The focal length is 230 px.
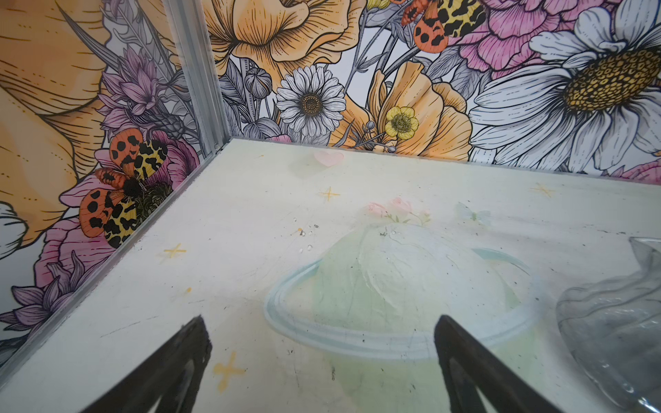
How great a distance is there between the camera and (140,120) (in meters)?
0.321

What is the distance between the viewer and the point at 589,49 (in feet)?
1.061

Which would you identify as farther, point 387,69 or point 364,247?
point 387,69

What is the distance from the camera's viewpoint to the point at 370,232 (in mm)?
280

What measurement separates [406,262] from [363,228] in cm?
6.1

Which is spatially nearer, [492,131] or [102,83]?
[102,83]

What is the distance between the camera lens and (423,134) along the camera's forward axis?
43.0cm

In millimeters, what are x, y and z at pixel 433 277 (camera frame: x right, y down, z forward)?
(114, 75, 238)

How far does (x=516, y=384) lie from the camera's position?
62mm

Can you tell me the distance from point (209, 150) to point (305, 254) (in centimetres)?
33.9

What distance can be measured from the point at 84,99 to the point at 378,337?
1.223 feet

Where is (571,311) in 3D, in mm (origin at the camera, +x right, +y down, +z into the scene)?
(204, 86, 190)

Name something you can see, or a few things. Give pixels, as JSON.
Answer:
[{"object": "grey pitcher", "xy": [615, 322]}]

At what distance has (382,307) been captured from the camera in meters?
0.214

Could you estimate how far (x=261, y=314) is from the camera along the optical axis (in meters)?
0.206

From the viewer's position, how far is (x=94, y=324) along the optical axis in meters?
0.195

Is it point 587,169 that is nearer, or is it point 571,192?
point 571,192

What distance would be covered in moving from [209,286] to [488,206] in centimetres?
36.0
